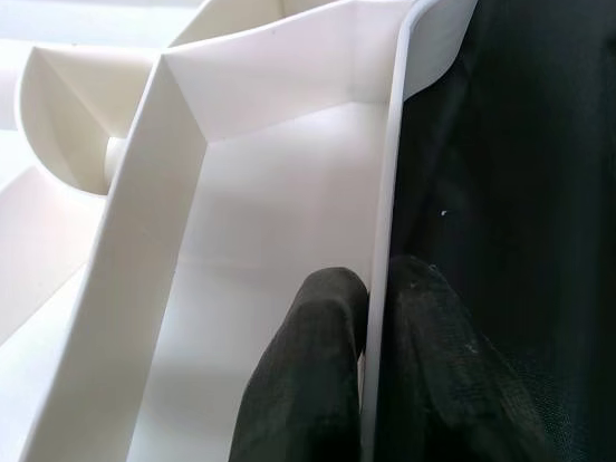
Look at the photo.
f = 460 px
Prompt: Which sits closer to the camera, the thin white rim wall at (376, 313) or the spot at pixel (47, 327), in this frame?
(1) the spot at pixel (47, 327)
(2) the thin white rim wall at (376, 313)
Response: (2) the thin white rim wall at (376, 313)

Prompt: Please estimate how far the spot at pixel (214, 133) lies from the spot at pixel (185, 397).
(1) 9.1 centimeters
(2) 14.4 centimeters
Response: (1) 9.1 centimeters

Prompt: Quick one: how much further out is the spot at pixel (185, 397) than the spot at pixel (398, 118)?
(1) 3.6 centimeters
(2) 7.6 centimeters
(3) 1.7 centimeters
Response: (1) 3.6 centimeters

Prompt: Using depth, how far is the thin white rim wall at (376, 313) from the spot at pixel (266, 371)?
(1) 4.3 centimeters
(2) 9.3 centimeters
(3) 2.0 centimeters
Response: (3) 2.0 centimeters

